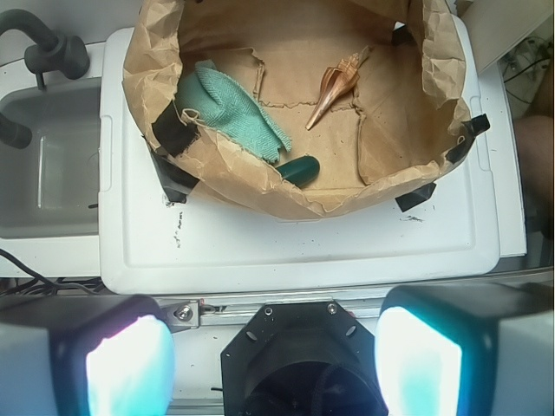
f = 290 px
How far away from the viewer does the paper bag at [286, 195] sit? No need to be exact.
17 cm
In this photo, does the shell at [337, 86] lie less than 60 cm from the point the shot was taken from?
yes
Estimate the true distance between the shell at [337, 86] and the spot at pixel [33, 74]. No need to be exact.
37 cm
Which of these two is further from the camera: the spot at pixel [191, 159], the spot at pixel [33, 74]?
the spot at pixel [33, 74]
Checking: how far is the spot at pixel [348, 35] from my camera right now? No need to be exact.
29 cm
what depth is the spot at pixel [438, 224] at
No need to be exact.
29 cm
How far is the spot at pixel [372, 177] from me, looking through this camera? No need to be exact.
29 cm
